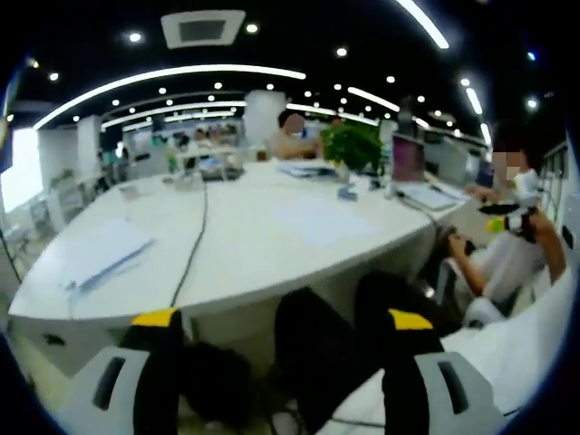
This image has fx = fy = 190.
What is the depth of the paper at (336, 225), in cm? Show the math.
Physical span ≈ 22.9 cm
Opposite edges: (279, 213), (368, 233)
Span in the image = √((368 - 279)² + (233 - 213)²) = 91 px
Depth = focal length · physical span / span in the image = 190 · 22.9 / 91 = 47.8 cm
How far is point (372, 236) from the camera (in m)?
0.403
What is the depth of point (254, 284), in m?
0.262
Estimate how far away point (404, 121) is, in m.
1.732
